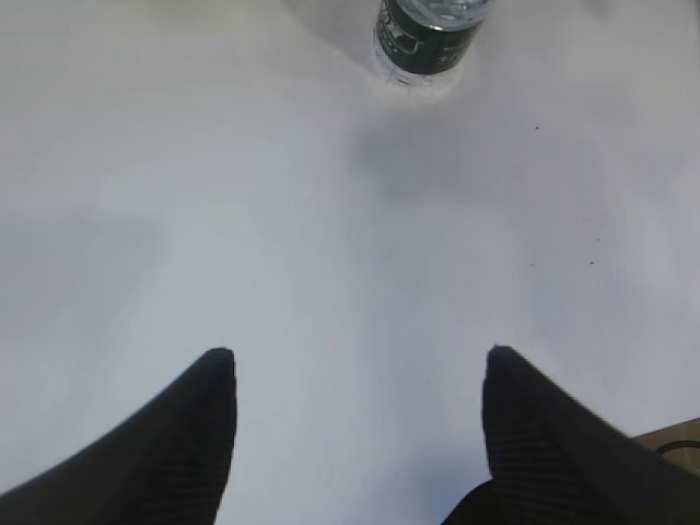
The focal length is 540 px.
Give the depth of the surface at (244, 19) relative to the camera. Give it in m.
around 0.364 metres

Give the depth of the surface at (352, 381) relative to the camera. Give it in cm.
around 34.3 centimetres

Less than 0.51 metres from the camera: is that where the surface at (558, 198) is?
yes

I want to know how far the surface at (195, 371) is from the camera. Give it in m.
around 0.105 metres

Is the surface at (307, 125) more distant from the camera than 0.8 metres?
no

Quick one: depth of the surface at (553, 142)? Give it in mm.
around 377 millimetres

